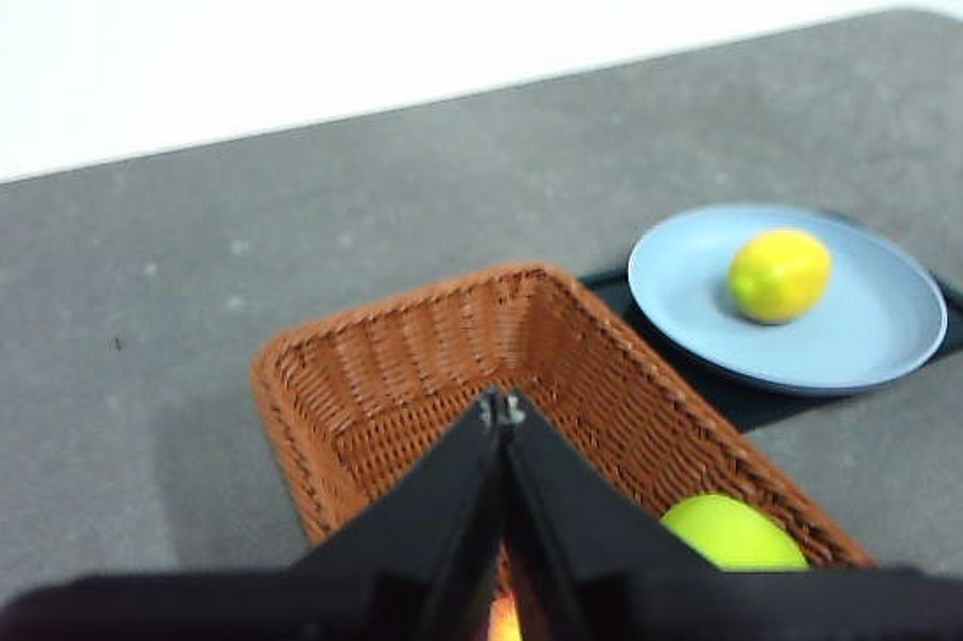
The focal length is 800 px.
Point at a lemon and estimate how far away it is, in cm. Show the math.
Position in the image: (780, 273)
Endpoints: (727, 276), (830, 276)
Span in the image = 830 - 727 = 103 px
True span ~ 6.4 cm
Distance = focal length * true span / span in the image = 800 * 6.4 / 103 = 49.7 cm
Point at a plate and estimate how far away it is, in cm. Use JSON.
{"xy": [867, 333], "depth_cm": 52.3}
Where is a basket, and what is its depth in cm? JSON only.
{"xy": [400, 368], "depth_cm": 46.7}
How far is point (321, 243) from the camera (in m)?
0.62
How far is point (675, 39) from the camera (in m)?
0.94
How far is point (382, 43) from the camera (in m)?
0.78
